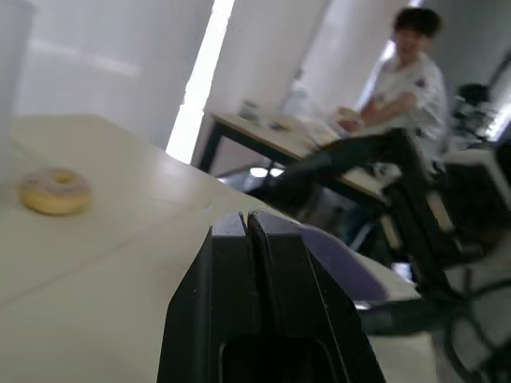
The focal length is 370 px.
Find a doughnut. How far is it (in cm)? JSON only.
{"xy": [56, 191], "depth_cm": 44.0}
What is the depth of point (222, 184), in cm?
76.4
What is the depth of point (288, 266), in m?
0.069
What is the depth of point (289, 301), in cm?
6.2
